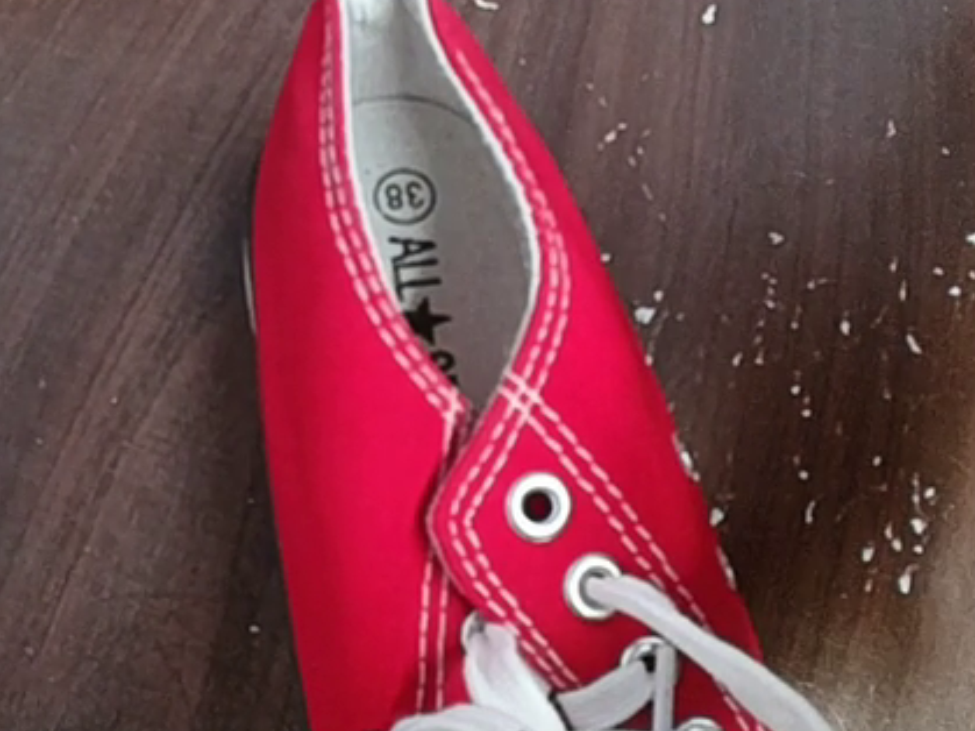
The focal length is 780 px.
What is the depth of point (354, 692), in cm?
10.9
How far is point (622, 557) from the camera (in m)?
0.112
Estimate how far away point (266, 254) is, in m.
0.131
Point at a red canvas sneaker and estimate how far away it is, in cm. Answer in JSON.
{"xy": [513, 599], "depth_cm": 10.9}
